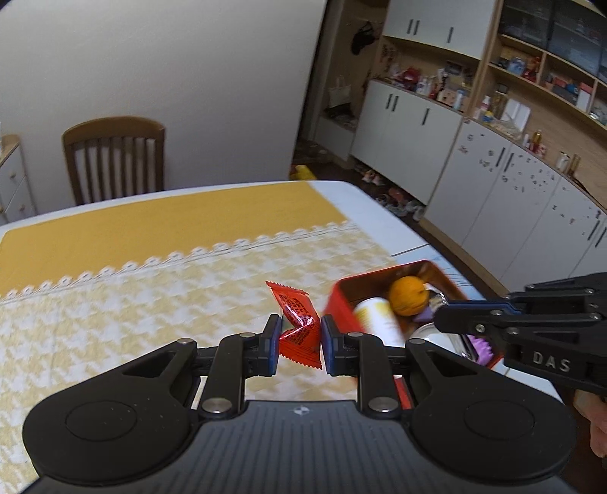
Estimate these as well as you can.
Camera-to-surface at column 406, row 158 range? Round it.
Around 2.1m.

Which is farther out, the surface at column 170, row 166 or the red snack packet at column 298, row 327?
The surface at column 170, row 166.

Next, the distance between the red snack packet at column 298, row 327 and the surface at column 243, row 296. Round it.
Around 0.2m.

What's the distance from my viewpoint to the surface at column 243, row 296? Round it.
Around 0.4m.

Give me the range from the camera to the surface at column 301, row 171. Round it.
Around 1.7m.

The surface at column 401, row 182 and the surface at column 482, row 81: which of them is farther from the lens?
The surface at column 401, row 182.

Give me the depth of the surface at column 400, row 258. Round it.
Around 0.5m.

